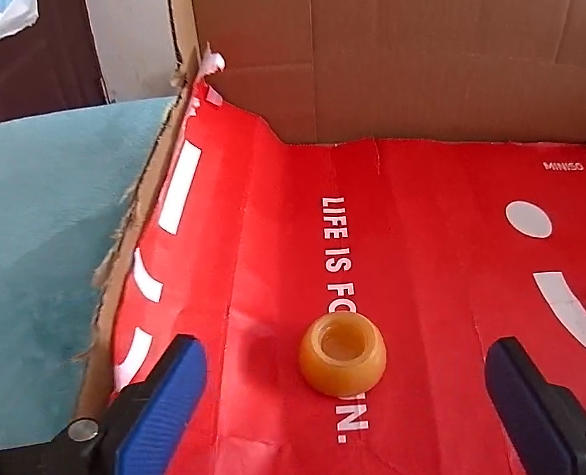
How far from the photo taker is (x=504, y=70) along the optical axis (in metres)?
0.242

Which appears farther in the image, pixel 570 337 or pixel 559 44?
pixel 559 44

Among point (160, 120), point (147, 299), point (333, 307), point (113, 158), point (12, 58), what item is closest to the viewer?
point (147, 299)

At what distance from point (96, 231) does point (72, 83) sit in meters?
1.111

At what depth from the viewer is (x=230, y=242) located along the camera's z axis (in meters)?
0.206

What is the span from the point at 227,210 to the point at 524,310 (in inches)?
6.22

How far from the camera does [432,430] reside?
0.513 feet

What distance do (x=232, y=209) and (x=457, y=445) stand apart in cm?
15.4

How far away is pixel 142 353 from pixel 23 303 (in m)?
0.119

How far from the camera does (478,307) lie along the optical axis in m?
0.193

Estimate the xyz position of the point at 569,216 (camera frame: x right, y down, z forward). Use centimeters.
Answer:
(17.7, -1.3, 23.6)

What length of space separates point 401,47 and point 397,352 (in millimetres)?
177

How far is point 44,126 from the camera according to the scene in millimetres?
351

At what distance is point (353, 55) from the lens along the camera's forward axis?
0.799ft

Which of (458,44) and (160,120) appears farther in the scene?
(160,120)

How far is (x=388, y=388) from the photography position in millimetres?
172

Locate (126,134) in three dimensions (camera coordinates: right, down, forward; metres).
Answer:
(-0.136, -0.081, 0.325)

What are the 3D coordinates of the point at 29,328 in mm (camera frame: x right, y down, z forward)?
(-148, 50, 204)

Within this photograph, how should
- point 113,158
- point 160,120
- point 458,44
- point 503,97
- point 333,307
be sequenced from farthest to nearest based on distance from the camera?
point 160,120 > point 113,158 > point 503,97 > point 458,44 > point 333,307

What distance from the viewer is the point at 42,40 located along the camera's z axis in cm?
91.5

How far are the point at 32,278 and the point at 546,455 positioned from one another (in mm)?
265

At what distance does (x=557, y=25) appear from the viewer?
212 millimetres

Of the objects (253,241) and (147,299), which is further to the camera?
(253,241)
